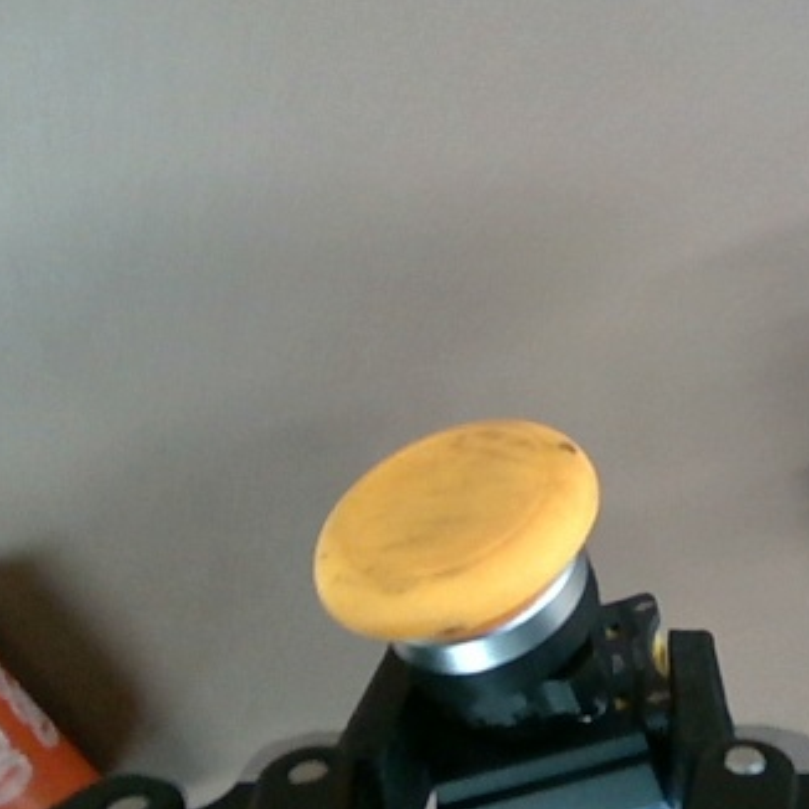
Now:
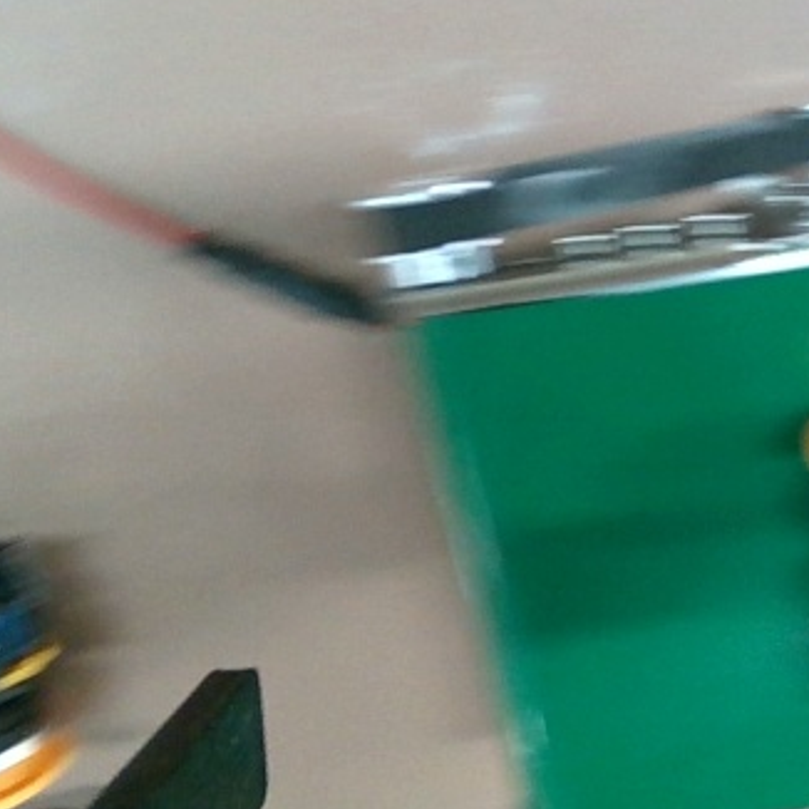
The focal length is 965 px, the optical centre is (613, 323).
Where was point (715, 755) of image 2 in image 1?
out of view
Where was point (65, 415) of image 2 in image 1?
out of view
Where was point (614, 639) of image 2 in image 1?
out of view
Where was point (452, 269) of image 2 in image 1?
out of view
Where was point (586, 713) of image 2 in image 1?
out of view
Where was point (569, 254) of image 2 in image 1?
out of view
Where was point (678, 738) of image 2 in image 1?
out of view
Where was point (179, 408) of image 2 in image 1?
out of view
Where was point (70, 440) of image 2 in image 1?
out of view
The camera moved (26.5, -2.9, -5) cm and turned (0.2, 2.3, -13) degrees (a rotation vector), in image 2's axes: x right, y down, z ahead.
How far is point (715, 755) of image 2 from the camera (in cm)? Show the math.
Match in image 1: out of view, so can't triangulate
Depth ≈ 24.8 cm
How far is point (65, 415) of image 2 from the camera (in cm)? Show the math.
Match in image 1: out of view, so can't triangulate
Depth ≈ 28.8 cm
